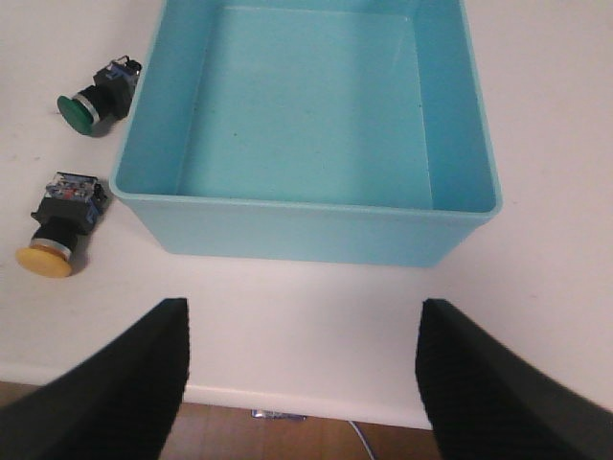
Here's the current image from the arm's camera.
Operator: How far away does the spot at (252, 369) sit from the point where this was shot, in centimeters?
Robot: 33.3 cm.
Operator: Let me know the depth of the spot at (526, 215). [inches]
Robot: 16.0 in.
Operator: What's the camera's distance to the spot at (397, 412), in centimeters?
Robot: 32.6 cm.
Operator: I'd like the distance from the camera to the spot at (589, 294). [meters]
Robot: 0.376 m.
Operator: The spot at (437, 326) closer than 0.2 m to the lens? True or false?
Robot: True.
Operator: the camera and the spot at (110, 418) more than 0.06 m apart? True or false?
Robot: True.
